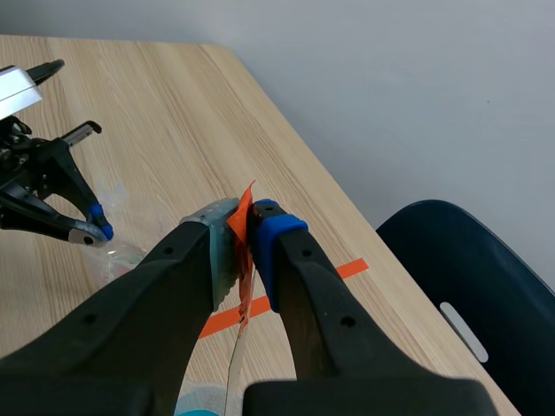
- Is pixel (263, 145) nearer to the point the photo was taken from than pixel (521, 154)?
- yes
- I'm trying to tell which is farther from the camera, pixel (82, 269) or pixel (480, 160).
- Pixel (480, 160) is the farther one.
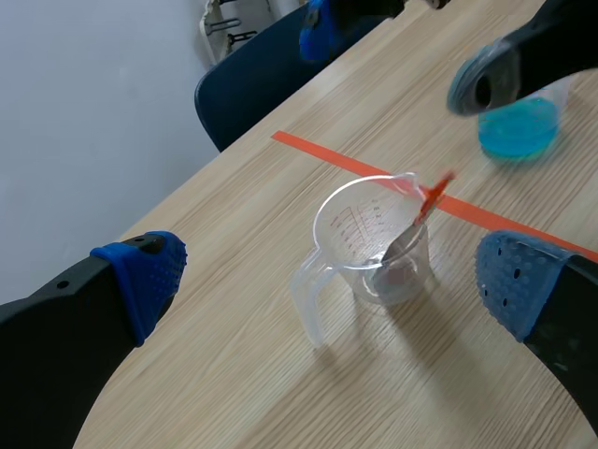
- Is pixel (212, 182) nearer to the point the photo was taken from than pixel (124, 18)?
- yes
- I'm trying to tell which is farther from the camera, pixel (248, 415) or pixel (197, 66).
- Pixel (197, 66) is the farther one.
